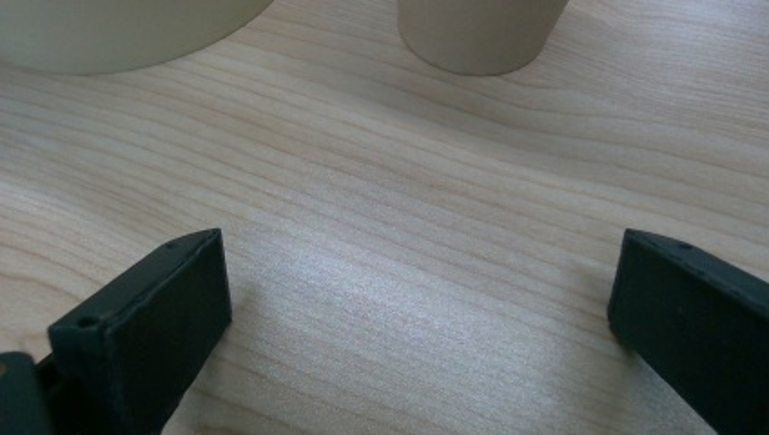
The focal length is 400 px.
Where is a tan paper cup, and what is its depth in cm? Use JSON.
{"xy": [476, 37], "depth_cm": 12.0}
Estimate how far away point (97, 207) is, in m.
0.11
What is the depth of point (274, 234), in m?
0.11
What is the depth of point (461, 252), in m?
0.11
